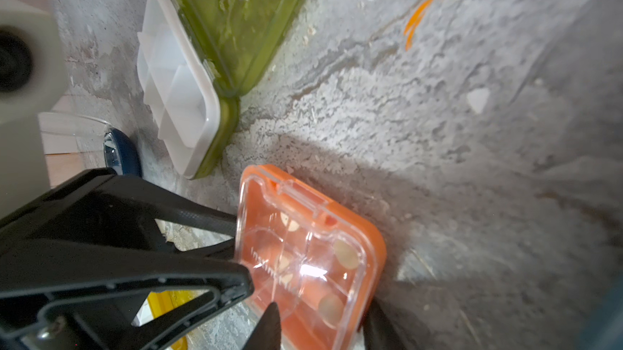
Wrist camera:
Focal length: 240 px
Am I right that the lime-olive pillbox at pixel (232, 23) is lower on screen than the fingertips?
no
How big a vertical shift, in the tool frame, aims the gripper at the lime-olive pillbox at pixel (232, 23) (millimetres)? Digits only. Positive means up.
99
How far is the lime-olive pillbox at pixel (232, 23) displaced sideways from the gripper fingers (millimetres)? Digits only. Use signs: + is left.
48
